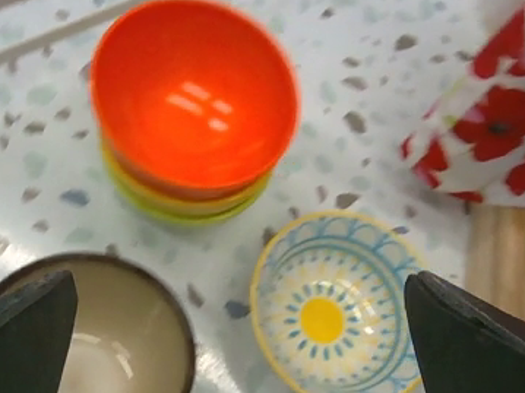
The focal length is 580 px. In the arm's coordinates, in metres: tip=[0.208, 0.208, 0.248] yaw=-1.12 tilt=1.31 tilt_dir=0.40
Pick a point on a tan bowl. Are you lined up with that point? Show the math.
Tan bowl: pixel (129, 373)
Going straight down, the gripper lands at: (183, 381)
Gap right in the image ≈ -0.029 m
Gap up in the image ≈ 0.012 m
Image right, in the arm's axes = (cos(yaw), sin(yaw)) = (cos(-1.12), sin(-1.12)) = (0.436, -0.900)
Image up, in the arm's axes = (-sin(yaw), cos(yaw)) = (0.900, 0.436)
Move = gap right × image right + gap up × image up = -0.029 × (0.436, -0.900) + 0.012 × (0.900, 0.436) = (-0.002, 0.031) m
New position = tip + move = (0.208, 0.208) + (-0.002, 0.031) = (0.206, 0.239) m
Length of the move = √((-0.002)² + 0.031²) = 0.031 m
Lined up (within 0.02 m)? 0.031 ≥ 0.02, so no
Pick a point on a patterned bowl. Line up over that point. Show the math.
Patterned bowl: pixel (329, 275)
Going straight down, the gripper lands at: (183, 381)
Gap right in the image ≈ 0.103 m
Gap up in the image ≈ 0.085 m
Image right, in the arm's axes = (cos(yaw), sin(yaw)) = (cos(-1.12), sin(-1.12)) = (0.436, -0.900)
Image up, in the arm's axes = (-sin(yaw), cos(yaw)) = (0.900, 0.436)
Move = gap right × image right + gap up × image up = 0.103 × (0.436, -0.900) + 0.085 × (0.900, 0.436) = (0.121, -0.056) m
New position = tip + move = (0.208, 0.208) + (0.121, -0.056) = (0.329, 0.152) m
Length of the move = √(0.121² + (-0.056)²) = 0.133 m
Lined up already (within 0.02 m)? 0.133 ≥ 0.02, so no
